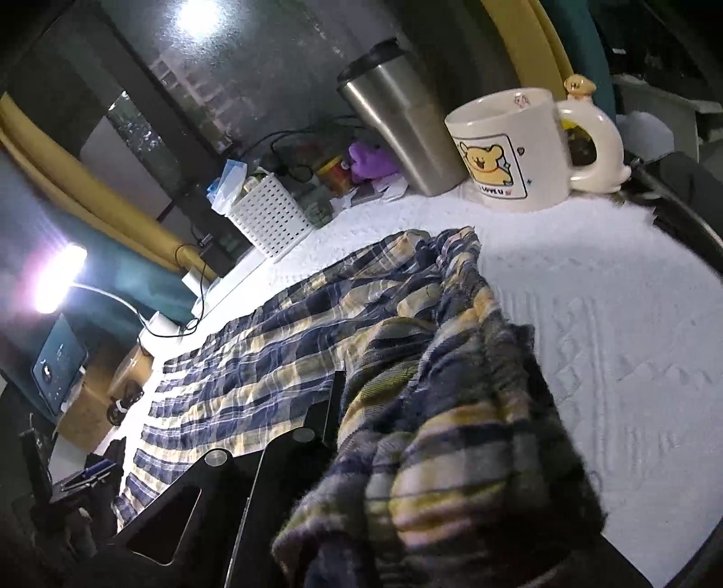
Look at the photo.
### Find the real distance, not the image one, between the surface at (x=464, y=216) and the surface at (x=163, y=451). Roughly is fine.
~406 millimetres.

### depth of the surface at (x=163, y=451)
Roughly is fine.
~238 millimetres.

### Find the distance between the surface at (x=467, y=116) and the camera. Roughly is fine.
~188 millimetres.

